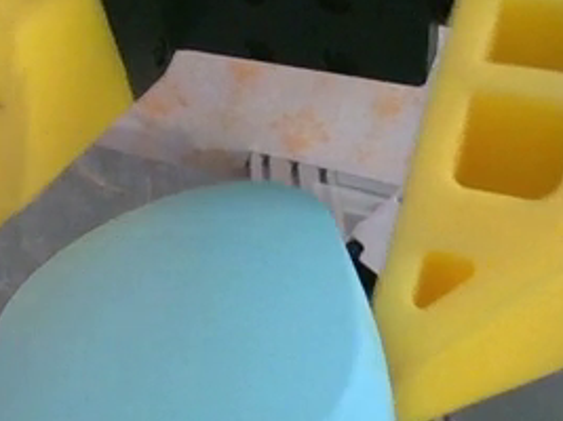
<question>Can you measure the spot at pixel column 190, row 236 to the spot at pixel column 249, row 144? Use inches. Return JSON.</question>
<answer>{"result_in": 29.0}</answer>
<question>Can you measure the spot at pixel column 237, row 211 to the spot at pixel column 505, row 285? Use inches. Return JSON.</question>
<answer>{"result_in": 1.2}</answer>
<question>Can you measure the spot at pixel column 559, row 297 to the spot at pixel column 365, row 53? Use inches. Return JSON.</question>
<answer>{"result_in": 3.2}</answer>
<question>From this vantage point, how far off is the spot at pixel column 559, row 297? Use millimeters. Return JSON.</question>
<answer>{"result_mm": 87}</answer>
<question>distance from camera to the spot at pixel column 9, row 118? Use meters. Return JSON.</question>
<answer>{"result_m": 0.120}</answer>
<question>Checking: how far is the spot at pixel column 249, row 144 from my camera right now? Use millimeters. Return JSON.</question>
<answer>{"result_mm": 824}</answer>
